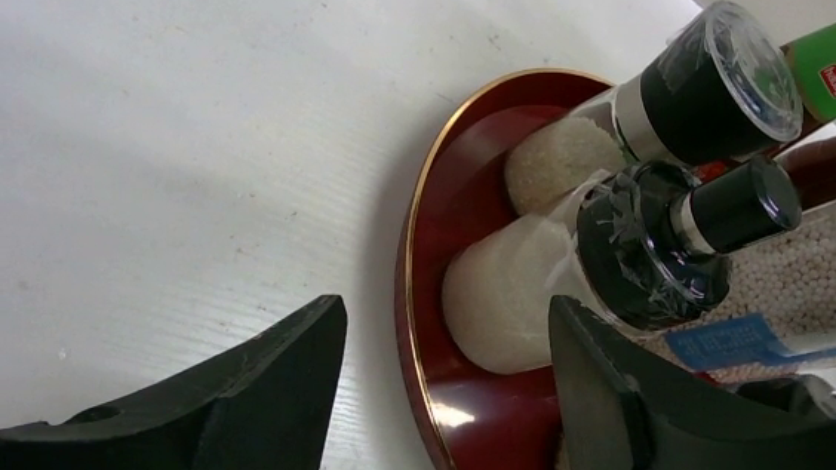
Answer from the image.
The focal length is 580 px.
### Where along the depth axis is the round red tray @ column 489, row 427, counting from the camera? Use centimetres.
approximately 25.9 centimetres

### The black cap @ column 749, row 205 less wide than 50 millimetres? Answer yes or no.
yes

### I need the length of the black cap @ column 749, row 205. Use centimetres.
approximately 3.1 centimetres

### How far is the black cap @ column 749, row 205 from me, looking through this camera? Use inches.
approximately 6.6 inches

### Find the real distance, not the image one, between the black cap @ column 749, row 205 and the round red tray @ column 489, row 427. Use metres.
approximately 0.149 metres

